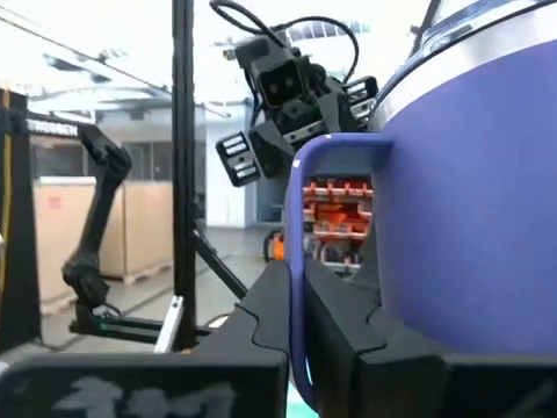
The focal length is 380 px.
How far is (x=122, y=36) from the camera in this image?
389.1cm

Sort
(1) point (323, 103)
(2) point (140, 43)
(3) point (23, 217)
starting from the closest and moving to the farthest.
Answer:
(1) point (323, 103) → (3) point (23, 217) → (2) point (140, 43)

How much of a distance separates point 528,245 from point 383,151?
0.143 feet

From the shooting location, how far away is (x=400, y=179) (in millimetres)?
101

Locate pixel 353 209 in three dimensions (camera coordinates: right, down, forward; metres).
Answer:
(0.456, 0.004, 2.339)

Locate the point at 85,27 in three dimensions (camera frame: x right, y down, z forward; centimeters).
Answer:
(-194.9, -183.1, 365.0)

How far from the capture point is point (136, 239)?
13.159 feet

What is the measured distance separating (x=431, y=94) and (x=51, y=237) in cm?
364.2

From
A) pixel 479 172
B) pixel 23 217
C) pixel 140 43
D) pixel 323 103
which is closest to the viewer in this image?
pixel 479 172

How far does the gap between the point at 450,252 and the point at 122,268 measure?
4.235 meters

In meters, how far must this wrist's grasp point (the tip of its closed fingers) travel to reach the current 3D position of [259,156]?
0.299

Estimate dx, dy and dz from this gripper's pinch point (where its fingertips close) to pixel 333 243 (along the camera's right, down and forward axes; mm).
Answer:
(330, 192, 2219)

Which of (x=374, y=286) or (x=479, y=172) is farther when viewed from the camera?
(x=374, y=286)

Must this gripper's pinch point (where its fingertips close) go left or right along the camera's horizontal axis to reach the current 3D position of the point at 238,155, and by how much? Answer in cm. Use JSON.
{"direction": "left", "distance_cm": 4.9}

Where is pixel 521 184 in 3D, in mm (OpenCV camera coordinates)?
(50, -5, 80)

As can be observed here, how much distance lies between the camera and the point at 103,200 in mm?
820

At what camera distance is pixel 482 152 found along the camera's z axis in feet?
0.276

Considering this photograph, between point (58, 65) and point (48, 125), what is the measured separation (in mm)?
3880

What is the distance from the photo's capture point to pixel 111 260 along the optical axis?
12.670ft

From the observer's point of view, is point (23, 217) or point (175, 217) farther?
point (23, 217)

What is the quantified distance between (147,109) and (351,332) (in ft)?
16.114

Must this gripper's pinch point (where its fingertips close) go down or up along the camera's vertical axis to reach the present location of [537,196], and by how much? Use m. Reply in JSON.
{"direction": "up", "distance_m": 0.022}

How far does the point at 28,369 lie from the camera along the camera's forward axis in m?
0.033

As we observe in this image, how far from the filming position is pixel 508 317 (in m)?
0.082

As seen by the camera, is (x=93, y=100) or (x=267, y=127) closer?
(x=267, y=127)

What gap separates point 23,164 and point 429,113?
109.52 inches

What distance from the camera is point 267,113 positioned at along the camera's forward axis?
1.367ft
